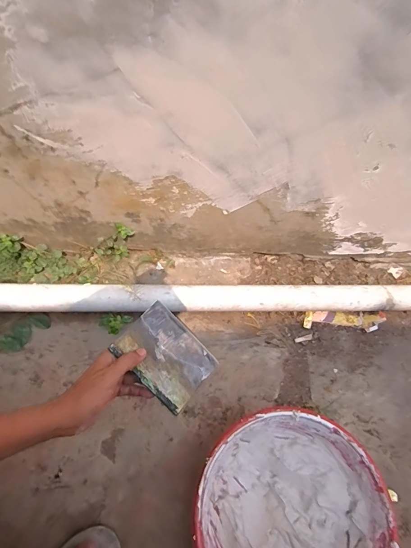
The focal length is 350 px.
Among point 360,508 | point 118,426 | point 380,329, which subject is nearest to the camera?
point 360,508

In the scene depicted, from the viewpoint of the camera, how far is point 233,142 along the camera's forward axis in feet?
1.521

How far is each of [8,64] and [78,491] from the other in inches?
23.05

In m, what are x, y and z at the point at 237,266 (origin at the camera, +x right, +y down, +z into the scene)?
(0.066, -0.016, 0.720)

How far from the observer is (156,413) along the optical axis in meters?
0.600

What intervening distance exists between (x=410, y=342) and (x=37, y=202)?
71.4 cm

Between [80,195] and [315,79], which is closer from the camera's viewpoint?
[315,79]

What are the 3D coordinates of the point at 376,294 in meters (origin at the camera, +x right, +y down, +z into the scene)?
(0.306, 0.037, 0.633)

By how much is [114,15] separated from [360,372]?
2.088 ft

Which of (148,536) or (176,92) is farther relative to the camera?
(148,536)

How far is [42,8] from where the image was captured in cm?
33.2

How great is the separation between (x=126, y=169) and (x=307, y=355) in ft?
1.460

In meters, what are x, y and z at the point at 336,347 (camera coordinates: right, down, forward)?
(0.244, 0.136, 0.657)

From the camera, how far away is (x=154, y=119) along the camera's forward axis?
432 mm

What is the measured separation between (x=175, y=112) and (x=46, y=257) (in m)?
0.422

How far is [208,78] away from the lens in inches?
15.27

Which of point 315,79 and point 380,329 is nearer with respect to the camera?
point 315,79

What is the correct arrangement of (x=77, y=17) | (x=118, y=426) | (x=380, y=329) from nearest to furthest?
(x=77, y=17), (x=118, y=426), (x=380, y=329)

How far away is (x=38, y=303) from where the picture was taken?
580 millimetres

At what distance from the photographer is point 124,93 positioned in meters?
0.404

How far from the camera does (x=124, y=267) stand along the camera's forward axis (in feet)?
2.339

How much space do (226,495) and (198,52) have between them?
58.2 cm

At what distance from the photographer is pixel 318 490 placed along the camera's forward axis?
1.689 feet
